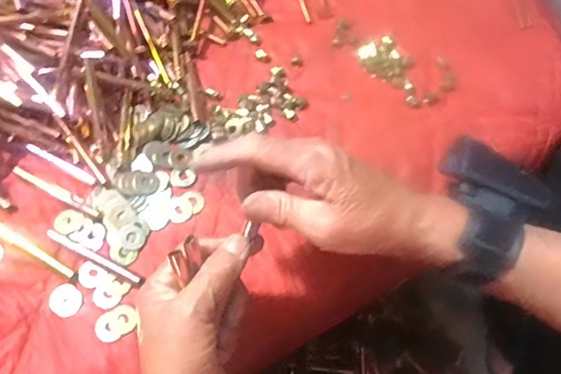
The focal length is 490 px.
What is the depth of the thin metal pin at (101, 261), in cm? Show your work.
Opposite edges: (47, 232), (142, 283)
True size ≈ 8.8 cm
Size in the image = √((142 - 47)² + (283 - 232)²) = 108 px
Depth = focal length × true size / size in the image = 490 × 8.8 / 108 = 39.9 cm
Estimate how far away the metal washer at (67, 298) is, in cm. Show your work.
Opposite edges: (48, 300), (83, 300)
True size ≈ 2.8 cm
Size in the image = 83 - 48 = 35 px
Depth = focal length × true size / size in the image = 490 × 2.8 / 35 = 39.2 cm
